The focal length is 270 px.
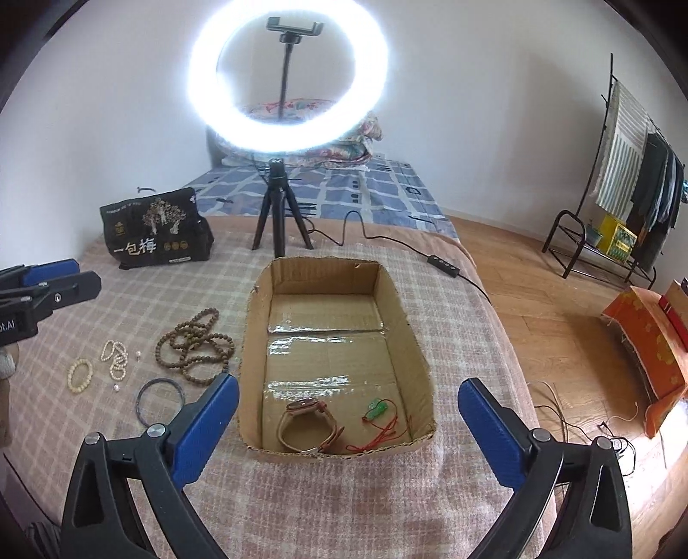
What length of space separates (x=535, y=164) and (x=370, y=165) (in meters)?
1.229

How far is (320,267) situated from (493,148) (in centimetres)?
166.8

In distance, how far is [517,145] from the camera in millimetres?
1273

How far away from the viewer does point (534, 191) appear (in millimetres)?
1446

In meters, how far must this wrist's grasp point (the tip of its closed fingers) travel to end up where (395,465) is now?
0.169

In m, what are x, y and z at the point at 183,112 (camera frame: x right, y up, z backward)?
(-0.638, 0.731, -0.694)

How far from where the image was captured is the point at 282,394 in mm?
271

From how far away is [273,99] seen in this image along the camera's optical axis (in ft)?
3.930

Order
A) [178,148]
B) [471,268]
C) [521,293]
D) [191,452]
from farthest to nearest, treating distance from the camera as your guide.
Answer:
[521,293] > [178,148] > [471,268] > [191,452]

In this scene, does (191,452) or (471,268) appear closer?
(191,452)

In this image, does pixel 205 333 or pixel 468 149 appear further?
pixel 468 149

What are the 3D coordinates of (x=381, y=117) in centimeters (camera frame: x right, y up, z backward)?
(21.0, 108.8, -130.5)

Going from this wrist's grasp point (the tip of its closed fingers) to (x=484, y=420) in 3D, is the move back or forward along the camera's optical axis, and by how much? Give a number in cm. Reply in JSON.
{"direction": "back", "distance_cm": 5.2}

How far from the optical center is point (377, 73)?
246mm

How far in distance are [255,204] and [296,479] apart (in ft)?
2.283

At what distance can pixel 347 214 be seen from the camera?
0.693 meters

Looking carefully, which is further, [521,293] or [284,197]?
[521,293]

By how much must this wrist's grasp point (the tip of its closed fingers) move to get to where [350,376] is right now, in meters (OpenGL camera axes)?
(0.004, -0.053, -0.170)

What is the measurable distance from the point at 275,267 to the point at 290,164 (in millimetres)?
917

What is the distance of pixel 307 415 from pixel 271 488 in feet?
0.287

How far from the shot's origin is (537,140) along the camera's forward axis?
1.204 meters

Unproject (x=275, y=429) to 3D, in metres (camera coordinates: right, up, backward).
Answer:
(-0.071, -0.132, -0.239)

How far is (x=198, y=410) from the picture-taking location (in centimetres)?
7.4

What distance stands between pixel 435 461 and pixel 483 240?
1546 millimetres

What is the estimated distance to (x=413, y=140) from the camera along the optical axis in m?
1.385

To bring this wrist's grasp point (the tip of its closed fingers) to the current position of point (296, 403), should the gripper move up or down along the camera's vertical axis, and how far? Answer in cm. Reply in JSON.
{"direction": "down", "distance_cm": 6.5}

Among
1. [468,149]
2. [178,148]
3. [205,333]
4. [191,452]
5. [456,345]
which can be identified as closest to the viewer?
[191,452]
